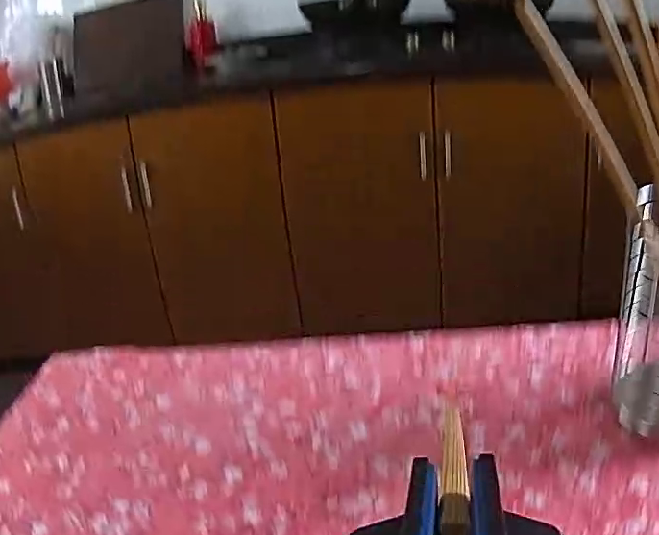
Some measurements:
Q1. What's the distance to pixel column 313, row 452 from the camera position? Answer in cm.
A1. Somewhere near 32.2 cm.

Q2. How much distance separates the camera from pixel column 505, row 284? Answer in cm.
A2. Roughly 145.4 cm.

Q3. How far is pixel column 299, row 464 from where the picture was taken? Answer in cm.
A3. About 31.5 cm.

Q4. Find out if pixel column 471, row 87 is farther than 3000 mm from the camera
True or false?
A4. False.

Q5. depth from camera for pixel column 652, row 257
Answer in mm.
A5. It's 261 mm away.

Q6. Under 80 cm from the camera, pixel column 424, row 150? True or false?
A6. False.

